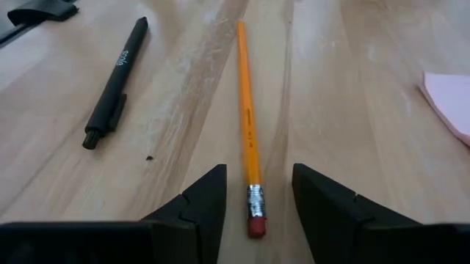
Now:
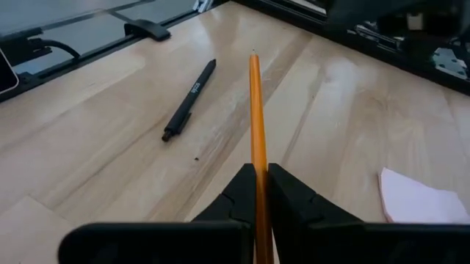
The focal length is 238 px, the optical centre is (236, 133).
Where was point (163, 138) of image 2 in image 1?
[85, 146]
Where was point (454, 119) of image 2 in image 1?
out of view
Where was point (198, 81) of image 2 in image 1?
[126, 49]
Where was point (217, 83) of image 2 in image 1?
[157, 44]
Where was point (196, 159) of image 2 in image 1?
[149, 158]
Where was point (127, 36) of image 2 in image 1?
[16, 27]
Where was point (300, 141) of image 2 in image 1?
[295, 80]
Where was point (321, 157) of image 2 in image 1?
[331, 90]
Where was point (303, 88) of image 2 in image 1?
[273, 15]
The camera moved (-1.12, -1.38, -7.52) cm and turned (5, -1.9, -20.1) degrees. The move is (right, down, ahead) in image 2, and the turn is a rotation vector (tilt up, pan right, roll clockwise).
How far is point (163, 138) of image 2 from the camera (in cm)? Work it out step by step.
In image 1: (85, 146)
Lens distortion: small
Without the rotation = (85, 146) rotated by (-5, 1.9, 20.1) degrees = (97, 116)
Disparity in x = 97 - 163 = -66 px
Pixels from centre = 97 - 236 = -139 px
Depth = (focal length · move right - pixels from centre · move ahead) / disparity = (238 · (-1.12) - (-139) · (-7.52)) / (-66) = (-266.56 - 1045.28) / (-66) = -1311.84 / (-66) = 19.9 cm
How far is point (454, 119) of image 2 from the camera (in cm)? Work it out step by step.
In image 1: out of view, so can't triangulate
Depth ≈ 33.3 cm
